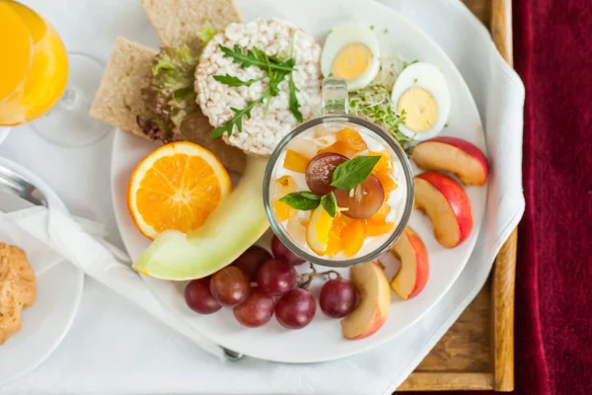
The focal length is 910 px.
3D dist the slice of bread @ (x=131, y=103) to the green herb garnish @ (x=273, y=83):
11 centimeters
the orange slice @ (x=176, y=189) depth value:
64 centimeters
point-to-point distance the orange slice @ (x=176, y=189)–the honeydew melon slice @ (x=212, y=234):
4 centimeters
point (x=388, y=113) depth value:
65 centimeters
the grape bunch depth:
63 centimeters
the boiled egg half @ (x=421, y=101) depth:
65 centimeters
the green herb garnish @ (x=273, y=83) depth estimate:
63 centimeters
